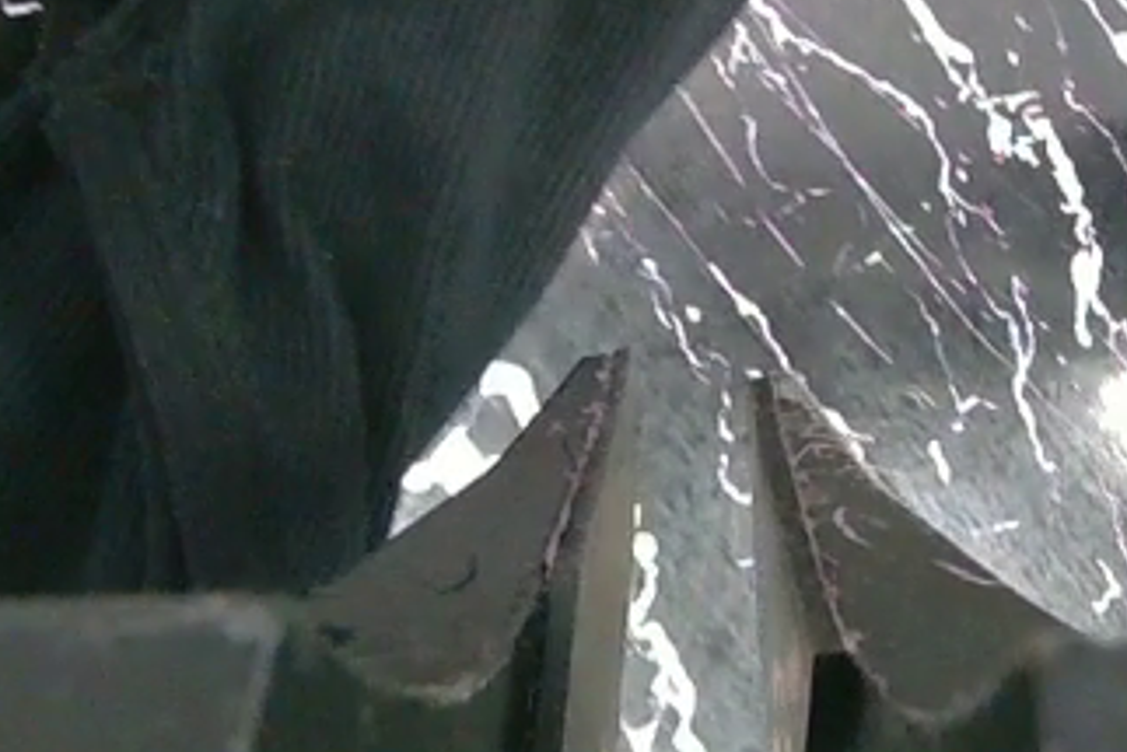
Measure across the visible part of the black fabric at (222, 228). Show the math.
Physical size ≈ 6.3 cm
Opposite edges: (42, 73), (444, 421)
Apparent size = sqrt((444 - 42)^2 + (421 - 73)^2) = 532 px
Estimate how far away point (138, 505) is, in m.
0.160
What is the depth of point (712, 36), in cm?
19.9
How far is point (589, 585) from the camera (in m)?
0.103
